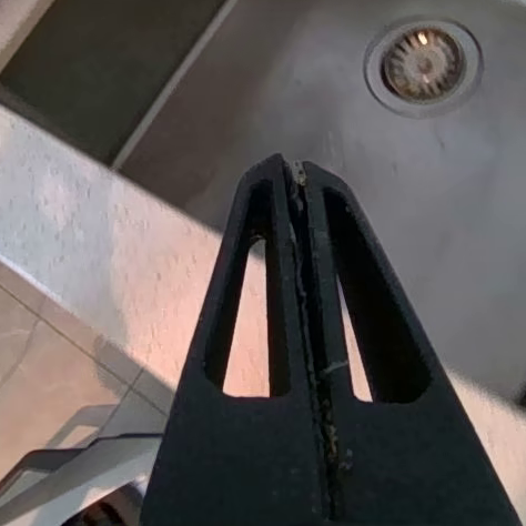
Let me know the depth of the round drain near column 423, row 59. Use millimeters. Roughly is fine. 753
Jaw opening for the round drain near column 423, row 59 (millimeters)? Roughly is fine. 116
